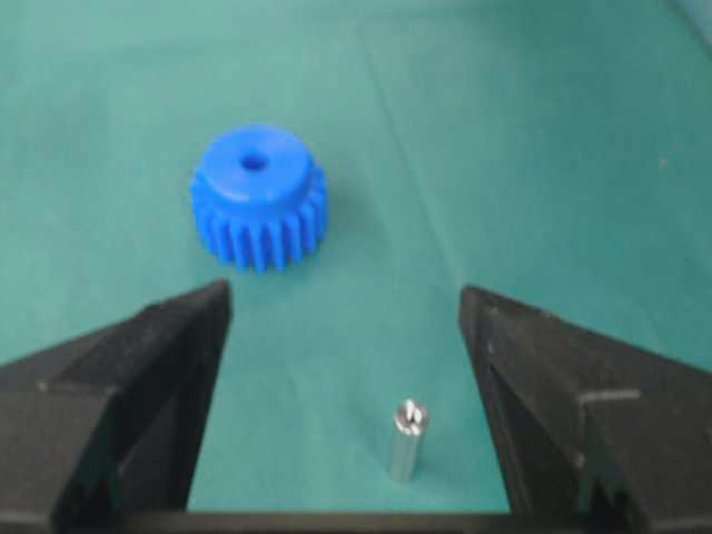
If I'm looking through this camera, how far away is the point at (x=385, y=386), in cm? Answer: roughly 31.0 cm
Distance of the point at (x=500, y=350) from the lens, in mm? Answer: roughly 129 mm
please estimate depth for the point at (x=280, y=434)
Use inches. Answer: roughly 11.7 in
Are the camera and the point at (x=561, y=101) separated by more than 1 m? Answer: no
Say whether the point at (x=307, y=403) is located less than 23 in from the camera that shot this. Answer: yes
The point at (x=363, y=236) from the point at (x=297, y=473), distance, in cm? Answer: roughly 12.7 cm
